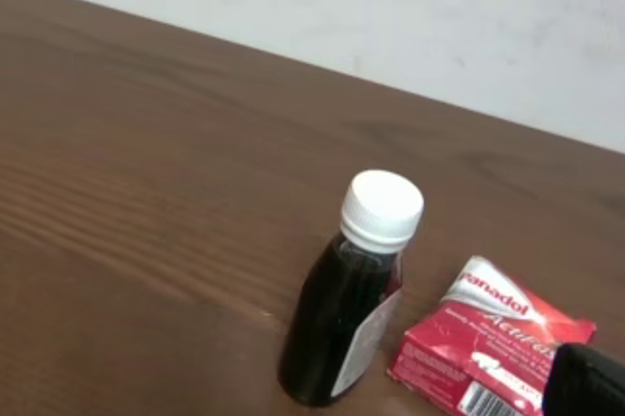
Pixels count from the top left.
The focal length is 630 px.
**Question:** Viewing the camera frame through a mirror by mistake, on which side of the gripper would the white cap at <380, 213> seem to be, right or left?
**Answer:** left

**Question:** If the next step is grabbing the white cap at <380, 213>, which way, left or right in the camera image, should the gripper head?
**Answer:** right

